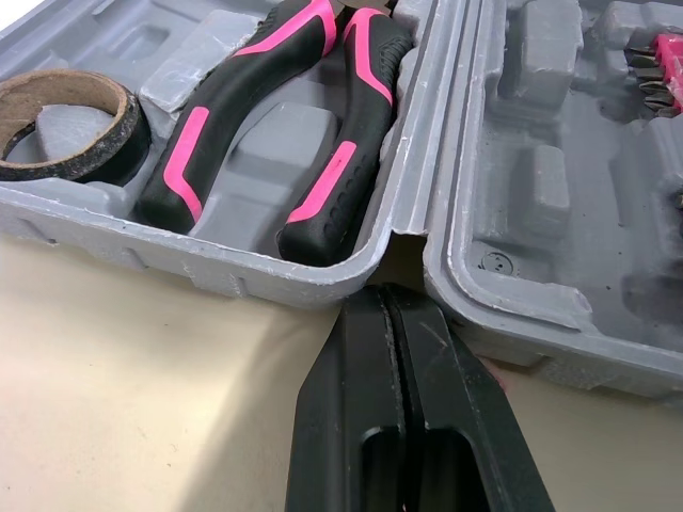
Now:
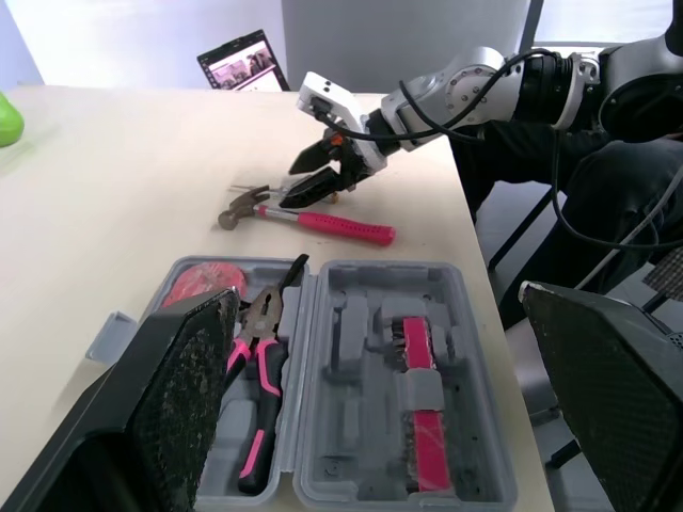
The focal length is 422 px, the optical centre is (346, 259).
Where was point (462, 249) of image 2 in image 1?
out of view
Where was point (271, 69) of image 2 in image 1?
out of view
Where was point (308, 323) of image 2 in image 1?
[462, 3]
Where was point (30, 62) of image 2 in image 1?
out of view
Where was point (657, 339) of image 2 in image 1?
on the gripper
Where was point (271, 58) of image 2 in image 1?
out of view
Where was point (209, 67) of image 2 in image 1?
out of view
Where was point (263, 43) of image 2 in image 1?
out of view
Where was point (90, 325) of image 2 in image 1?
out of view
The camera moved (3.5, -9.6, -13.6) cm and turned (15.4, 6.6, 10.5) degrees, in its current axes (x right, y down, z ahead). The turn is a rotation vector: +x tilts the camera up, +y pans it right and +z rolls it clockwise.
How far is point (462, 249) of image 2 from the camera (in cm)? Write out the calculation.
Match in image 1: out of view, so can't triangulate
Depth by eye ≈ 38.1 cm
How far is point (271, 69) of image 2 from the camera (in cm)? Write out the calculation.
Match in image 1: out of view, so can't triangulate
Depth by eye ≈ 102.1 cm
